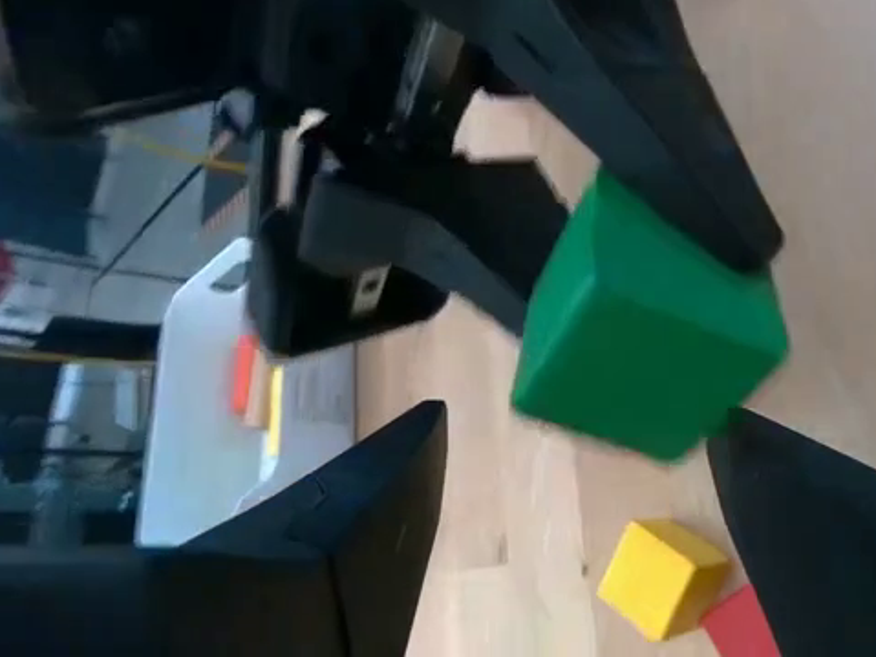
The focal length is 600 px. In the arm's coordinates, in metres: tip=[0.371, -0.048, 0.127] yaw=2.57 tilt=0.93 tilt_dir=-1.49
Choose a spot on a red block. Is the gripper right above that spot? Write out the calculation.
Red block: at (736, 626)
Going straight down, the gripper lands at: (582, 436)
Error right in the picture ~ -0.022 m, after correcting for the viewing angle (in raw pixels, the point is right of the landing spot)
Error up in the picture ~ -0.045 m
Picture right, in the arm's axes = (cos(yaw), sin(yaw)) = (cos(2.57), sin(2.57)) = (-0.841, 0.541)
Picture up, in the arm's axes = (-sin(yaw), cos(yaw)) = (-0.541, -0.841)
Move = error right * picture right + error up * picture up = -0.022 * (-0.841, 0.541) + (-0.045) * (-0.541, -0.841) = (0.043, 0.026) m
New position = tip + move = (0.371, -0.048) + (0.043, 0.026) = (0.414, -0.022) m
Distance to move = sqrt(0.043**2 + 0.026**2) = 0.050 m
Lined up (within 0.02 m)? 0.050 >= 0.02, so no
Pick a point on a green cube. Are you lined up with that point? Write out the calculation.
Green cube: at (655, 333)
Going straight down, the gripper lands at: (582, 436)
Error right in the picture ~ 0.028 m
Error up in the picture ~ 0.006 m
Picture right, in the arm's axes = (cos(yaw), sin(yaw)) = (cos(2.57), sin(2.57)) = (-0.841, 0.541)
Picture up, in the arm's axes = (-sin(yaw), cos(yaw)) = (-0.541, -0.841)
Move = error right * picture right + error up * picture up = 0.028 * (-0.841, 0.541) + 0.006 * (-0.541, -0.841) = (-0.027, 0.010) m
New position = tip + move = (0.371, -0.048) + (-0.027, 0.010) = (0.344, -0.038) m
Distance to move = sqrt((-0.027)**2 + 0.010**2) = 0.029 m
Lined up (within 0.02 m)? 0.029 >= 0.02, so no
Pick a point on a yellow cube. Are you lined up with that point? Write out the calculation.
Yellow cube: at (666, 573)
Going straight down, the gripper lands at: (582, 436)
Error right in the picture ~ -0.041 m, after correcting for the viewing angle (in raw pixels, the point is right of the landing spot)
Error up in the picture ~ -0.029 m
Picture right, in the arm's axes = (cos(yaw), sin(yaw)) = (cos(2.57), sin(2.57)) = (-0.841, 0.541)
Picture up, in the arm's axes = (-sin(yaw), cos(yaw)) = (-0.541, -0.841)
Move = error right * picture right + error up * picture up = -0.041 * (-0.841, 0.541) + (-0.029) * (-0.541, -0.841) = (0.050, 0.002) m
New position = tip + move = (0.371, -0.048) + (0.050, 0.002) = (0.421, -0.046) m
Distance to move = sqrt(0.050**2 + 0.002**2) = 0.050 m
Lined up (within 0.02 m)? 0.050 >= 0.02, so no
